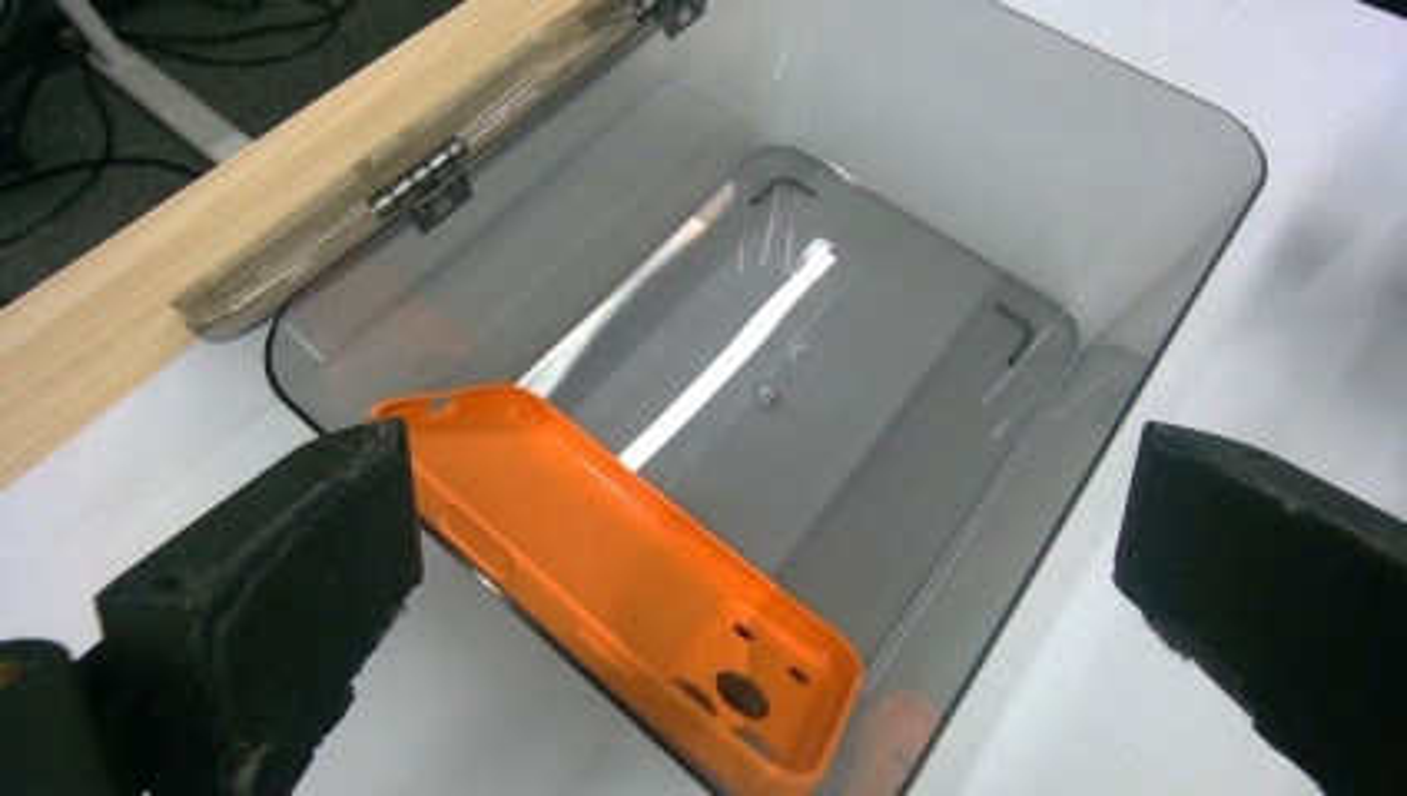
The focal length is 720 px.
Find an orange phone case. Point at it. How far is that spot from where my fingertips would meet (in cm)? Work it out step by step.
Where the fingertips would meet: pixel (764, 445), depth ~ 11.4 cm
Orange phone case: pixel (725, 664), depth ~ 20.2 cm
Ahead = object depth - fingertip depth = 20.2 - 11.4 = 8.8 cm
Right of the fingertips ~ -0.4 cm
Down from the fingertips ~ 6.8 cm
Total distance = sqrt(ahead**2 + right**2 + down**2) = sqrt(8.8**2 + (-0.4)**2 + 6.8**2) = 11.1 cm
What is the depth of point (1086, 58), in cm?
22.0
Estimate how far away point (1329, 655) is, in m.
0.065
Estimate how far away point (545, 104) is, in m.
0.211
